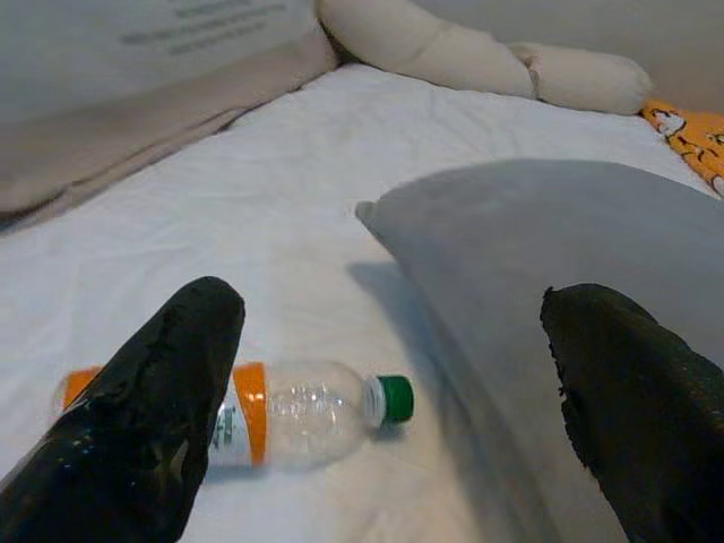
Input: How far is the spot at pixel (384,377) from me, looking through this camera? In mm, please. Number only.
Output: 279
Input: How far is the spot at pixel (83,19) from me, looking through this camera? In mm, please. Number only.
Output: 457
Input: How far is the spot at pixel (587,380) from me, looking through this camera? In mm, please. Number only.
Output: 83
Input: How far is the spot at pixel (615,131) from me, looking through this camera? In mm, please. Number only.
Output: 865
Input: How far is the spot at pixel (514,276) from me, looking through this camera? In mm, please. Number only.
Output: 228
